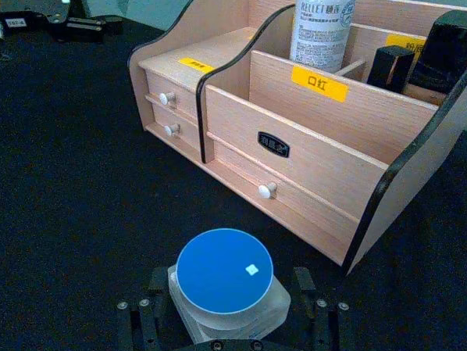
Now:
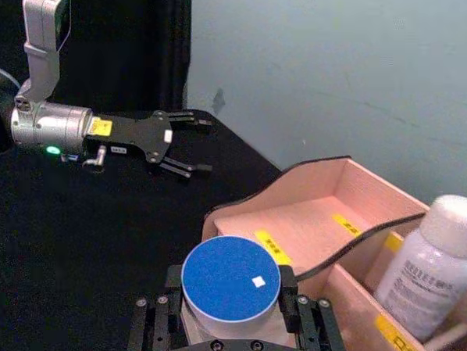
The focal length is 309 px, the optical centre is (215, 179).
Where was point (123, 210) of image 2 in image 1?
[53, 107]
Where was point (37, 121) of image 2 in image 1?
out of view
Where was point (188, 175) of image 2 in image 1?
[99, 28]
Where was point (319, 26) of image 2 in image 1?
out of view
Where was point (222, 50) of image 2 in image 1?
out of view
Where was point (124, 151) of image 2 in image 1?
[23, 23]
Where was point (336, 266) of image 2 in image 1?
[254, 51]
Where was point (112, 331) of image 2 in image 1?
[75, 186]
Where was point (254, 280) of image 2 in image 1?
moved
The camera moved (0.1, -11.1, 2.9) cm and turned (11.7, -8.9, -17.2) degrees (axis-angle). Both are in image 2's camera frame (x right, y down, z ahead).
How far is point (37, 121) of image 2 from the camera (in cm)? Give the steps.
In image 1: out of view, so can't triangulate
Depth by eye ≈ 33.3 cm
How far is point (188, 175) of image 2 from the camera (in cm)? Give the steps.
In image 1: (99, 28)
Lens distortion: small
Without the rotation = (99, 28) rotated by (-11.7, 8.9, 17.2) degrees = (192, 86)
Shift in y = 86 − 175 = -89 px
Pixels from centre = 86 − 179 = -93 px
Depth = (focal length × move down − pixels from centre × move ahead) ÷ shift = (309 × (-11.1) − (-93) × 2.9) ÷ (-89) = (-3429.9 − (-269.7)) ÷ (-89) = -3160.2 ÷ (-89) = 35.5 cm
